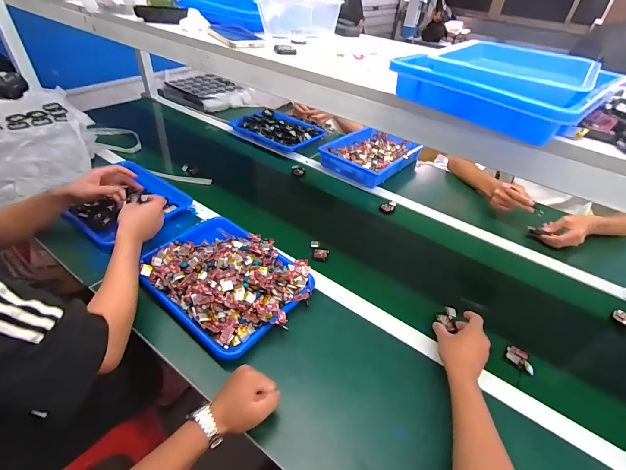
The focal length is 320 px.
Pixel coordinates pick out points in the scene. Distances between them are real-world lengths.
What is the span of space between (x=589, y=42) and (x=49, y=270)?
2010 millimetres

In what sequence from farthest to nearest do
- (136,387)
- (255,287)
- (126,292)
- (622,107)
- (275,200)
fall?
(275,200) > (136,387) > (255,287) > (126,292) > (622,107)

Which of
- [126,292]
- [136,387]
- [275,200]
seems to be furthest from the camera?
[275,200]

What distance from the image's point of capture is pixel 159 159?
1616 millimetres

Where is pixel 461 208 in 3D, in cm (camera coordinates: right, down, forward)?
(49.2, -8.9, 107.5)

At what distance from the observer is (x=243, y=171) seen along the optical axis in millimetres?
1190

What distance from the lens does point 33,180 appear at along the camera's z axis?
0.880 meters

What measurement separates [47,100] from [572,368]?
180.1 cm

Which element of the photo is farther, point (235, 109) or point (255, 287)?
point (235, 109)

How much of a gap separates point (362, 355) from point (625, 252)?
0.843 meters

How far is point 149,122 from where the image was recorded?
1.507m

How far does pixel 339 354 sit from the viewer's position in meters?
0.609

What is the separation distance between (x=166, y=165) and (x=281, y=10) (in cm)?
120.1

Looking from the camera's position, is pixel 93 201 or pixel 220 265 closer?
pixel 220 265

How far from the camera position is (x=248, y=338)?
580 millimetres

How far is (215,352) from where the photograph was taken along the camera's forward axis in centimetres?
55.5

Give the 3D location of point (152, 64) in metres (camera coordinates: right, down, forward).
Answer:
(-0.681, -0.724, 1.379)

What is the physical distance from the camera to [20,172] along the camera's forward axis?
2.800ft

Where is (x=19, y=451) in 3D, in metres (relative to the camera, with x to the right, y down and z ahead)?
(-0.540, 0.398, 0.596)

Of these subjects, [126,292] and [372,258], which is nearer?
[126,292]

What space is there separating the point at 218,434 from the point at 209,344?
15.6cm

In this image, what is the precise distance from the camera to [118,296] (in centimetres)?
53.6

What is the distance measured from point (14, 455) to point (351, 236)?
45.17 inches
